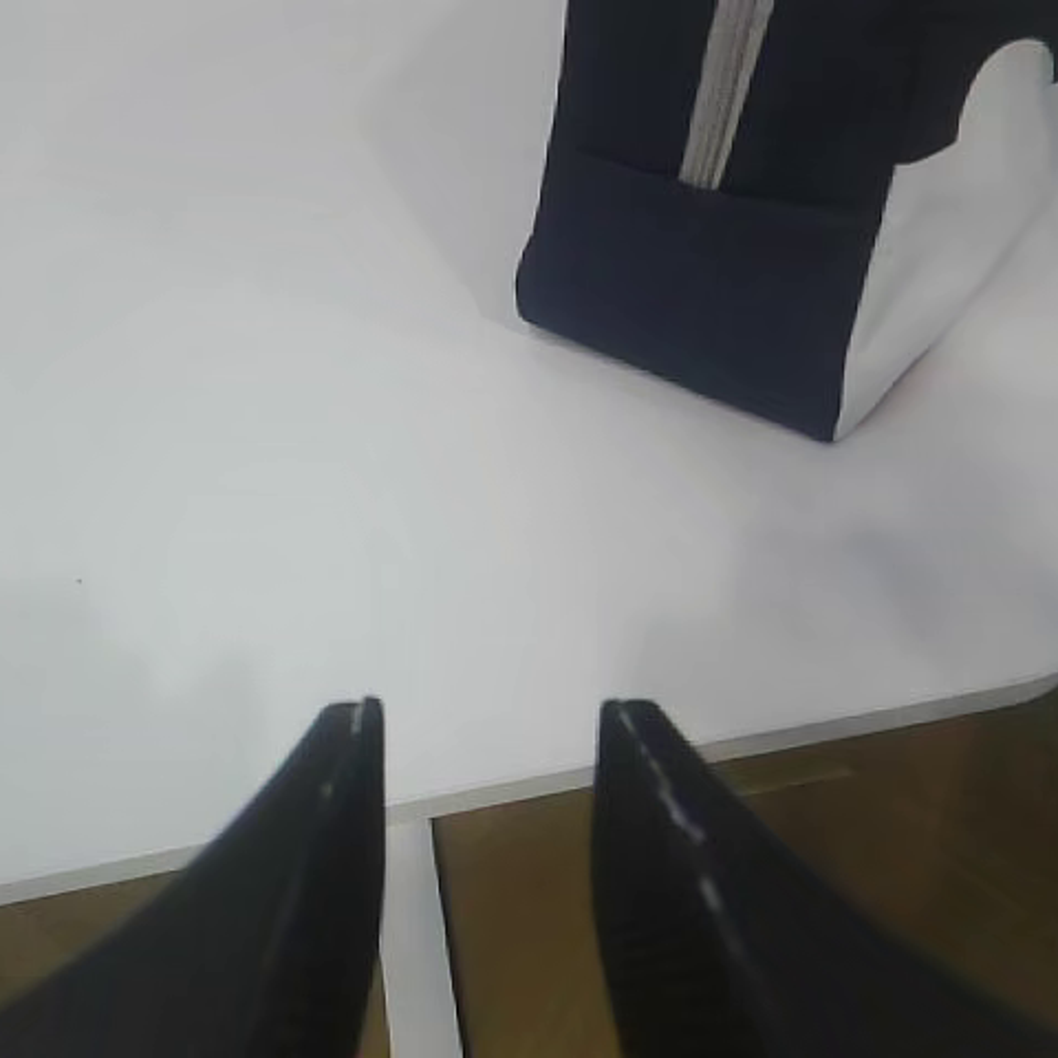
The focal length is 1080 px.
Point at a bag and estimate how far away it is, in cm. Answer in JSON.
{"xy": [790, 186], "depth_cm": 32.4}
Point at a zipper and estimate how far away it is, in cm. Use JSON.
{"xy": [717, 67], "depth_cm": 30.6}
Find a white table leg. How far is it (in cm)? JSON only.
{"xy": [422, 1019], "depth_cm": 77.8}
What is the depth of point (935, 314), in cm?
36.6
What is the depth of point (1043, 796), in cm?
96.5
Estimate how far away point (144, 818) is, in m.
0.34
